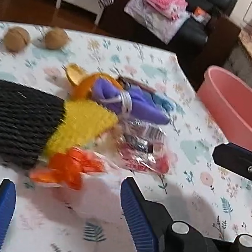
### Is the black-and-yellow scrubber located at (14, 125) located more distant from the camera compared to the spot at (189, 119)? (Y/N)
N

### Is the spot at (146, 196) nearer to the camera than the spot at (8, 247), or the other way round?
Pretty sure it's the spot at (8, 247).

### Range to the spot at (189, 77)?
1.700 m from the camera.

